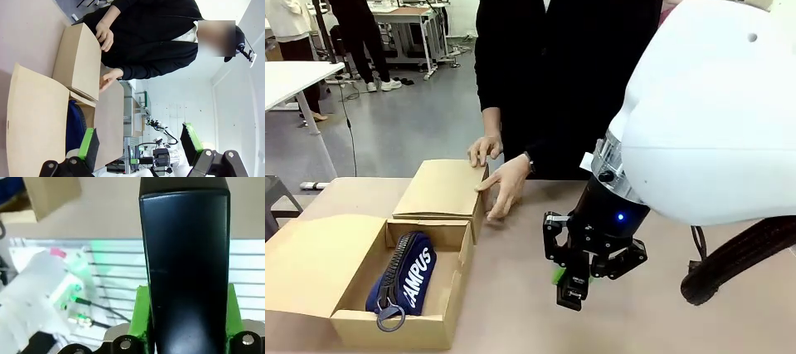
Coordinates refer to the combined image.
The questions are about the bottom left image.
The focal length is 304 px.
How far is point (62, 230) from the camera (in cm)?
41.1
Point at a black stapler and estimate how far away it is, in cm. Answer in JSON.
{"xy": [185, 265], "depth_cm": 9.7}
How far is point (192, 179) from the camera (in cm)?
9.3
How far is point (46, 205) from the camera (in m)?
0.311
